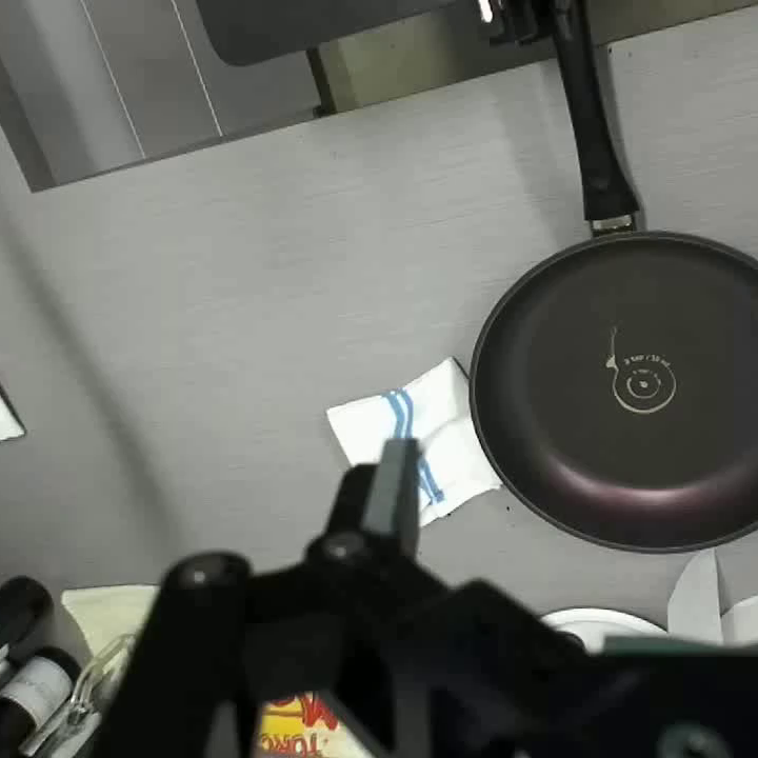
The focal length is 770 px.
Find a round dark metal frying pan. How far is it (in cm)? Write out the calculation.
Position in the image: (655, 392)
Edge pixels: (471, 401), (695, 236)
Size in pixels = sqrt((695 - 471)**2 + (401 - 236)**2) = 278 px
Actual size ~ 25.5 cm
Distance = focal length * actual size / size in pixels = 770 * 25.5 / 278 = 70.6 cm
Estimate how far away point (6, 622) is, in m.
1.070
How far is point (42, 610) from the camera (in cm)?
111.3
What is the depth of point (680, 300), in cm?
68.8
